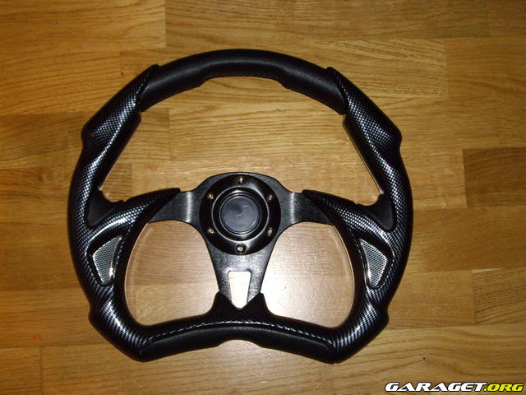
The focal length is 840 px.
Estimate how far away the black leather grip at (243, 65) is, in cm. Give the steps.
Opposite edges: (140, 97), (346, 101)
True size ≈ 21.6 cm
Apparent size = √((346 − 140)² + (101 − 97)²) = 206 px
Distance = focal length × true size / apparent size = 840 × 21.6 / 206 = 88.1 cm
